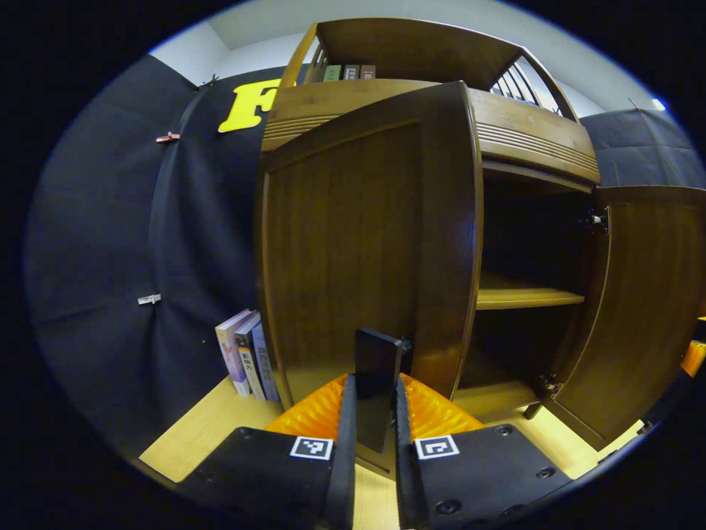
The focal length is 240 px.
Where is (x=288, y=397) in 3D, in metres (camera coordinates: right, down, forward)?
(-0.120, 0.264, 0.347)

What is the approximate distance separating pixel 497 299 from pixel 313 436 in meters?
0.333

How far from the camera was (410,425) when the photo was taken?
0.075 m

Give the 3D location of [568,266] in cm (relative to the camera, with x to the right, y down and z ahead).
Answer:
(42.0, 0.1, 31.7)

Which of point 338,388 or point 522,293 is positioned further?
point 522,293

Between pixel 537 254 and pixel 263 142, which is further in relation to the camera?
pixel 537 254

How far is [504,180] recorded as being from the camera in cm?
33.5

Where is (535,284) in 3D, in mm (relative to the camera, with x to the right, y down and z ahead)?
(375, 45, 380)

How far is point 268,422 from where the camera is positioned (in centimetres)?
43.8

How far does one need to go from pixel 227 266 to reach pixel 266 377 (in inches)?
18.89

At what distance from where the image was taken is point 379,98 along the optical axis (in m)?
0.263

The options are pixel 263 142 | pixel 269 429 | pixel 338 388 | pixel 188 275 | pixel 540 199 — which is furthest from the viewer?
pixel 188 275

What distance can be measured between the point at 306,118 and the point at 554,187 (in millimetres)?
423

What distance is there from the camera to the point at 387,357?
116 millimetres

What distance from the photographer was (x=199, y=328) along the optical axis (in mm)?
816

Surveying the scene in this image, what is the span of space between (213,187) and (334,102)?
669mm

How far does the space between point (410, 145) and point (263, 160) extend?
0.819 ft

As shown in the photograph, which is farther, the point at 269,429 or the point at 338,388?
the point at 338,388

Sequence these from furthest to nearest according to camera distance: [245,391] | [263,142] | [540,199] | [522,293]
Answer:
[245,391] > [540,199] > [522,293] > [263,142]

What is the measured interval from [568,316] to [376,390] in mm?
449

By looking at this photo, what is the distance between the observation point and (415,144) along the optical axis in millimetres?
132

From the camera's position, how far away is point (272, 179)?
0.958 feet

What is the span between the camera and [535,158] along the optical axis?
0.236m
